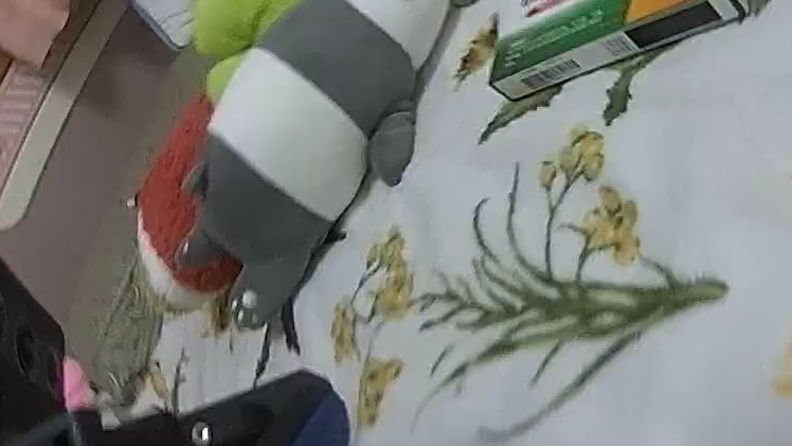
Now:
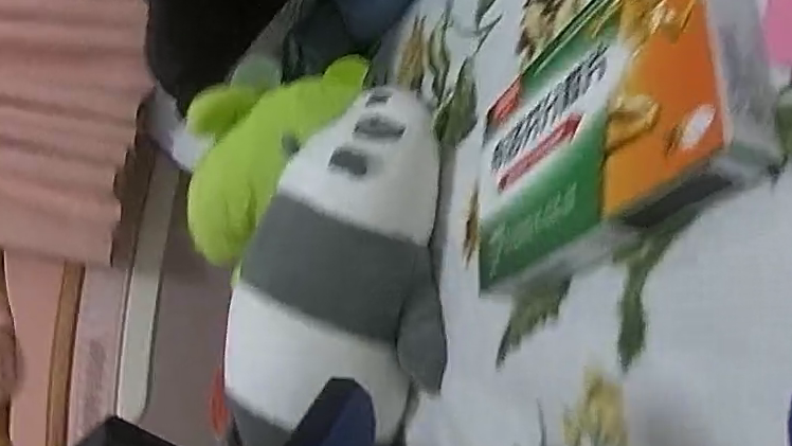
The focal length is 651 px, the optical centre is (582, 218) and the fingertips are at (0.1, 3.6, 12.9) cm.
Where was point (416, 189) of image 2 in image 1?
[429, 24]
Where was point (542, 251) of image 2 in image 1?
[558, 52]
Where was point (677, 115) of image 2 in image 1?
out of view
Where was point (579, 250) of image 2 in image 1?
[591, 51]
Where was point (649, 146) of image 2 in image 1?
out of view
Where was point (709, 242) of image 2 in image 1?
[687, 53]
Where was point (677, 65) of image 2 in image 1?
out of view
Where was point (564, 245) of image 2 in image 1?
[580, 46]
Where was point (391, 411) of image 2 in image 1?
[343, 198]
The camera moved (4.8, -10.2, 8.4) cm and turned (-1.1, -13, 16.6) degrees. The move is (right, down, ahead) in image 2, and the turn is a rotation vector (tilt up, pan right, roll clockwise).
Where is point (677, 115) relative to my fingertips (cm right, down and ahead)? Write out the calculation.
Same point in image 1: out of view, so can't triangulate
Depth by eye ≈ 16.5 cm
Right of the camera = (x - centre x) × depth / focal length = (677 - 582) × 16.5 / 651 = 2.4 cm
Down from the camera = (y - centre y) × depth / focal length = (115 - 218) × 16.5 / 651 = -2.6 cm
From the fingertips = (right, down, depth) - fingertips = (2.4, -2.6, 16.5) - (0.1, 3.6, 12.9) = (2.3, -6.2, 3.6) cm
Between the fingers? no
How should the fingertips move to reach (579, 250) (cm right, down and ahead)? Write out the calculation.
Same point in image 1: (591, 51)
Lens distortion: small
Corrected for the turn = (591, 51) rotated by (1.1, 13, -16.6) degrees = (688, 17)
Parallax in y = 17 - 250 = -233 px
Pixels from centre = 17 - 218 = -201 px
Depth = (focal length × move down - pixels from centre × move ahead) / parallax = (651 × (-10.2) - (-201) × 8.4) / (-233) = (-6640.2 - (-1688.4)) / (-233) = -4951.8 / (-233) = 21.3 cm
Right of the camera = (x - centre x) × depth / focal length = (579 - 582) × 21.3 / 651 = -0.1 cm
Down from the camera = (y - centre y) × depth / focal length = (250 - 218) × 21.3 / 651 = 1.0 cm
From the fingertips = (right, down, depth) - fingertips = (-0.1, 1.0, 21.3) - (0.1, 3.6, 12.9) = (-0.2, -2.6, 8.4) cm
Between the fingers? no
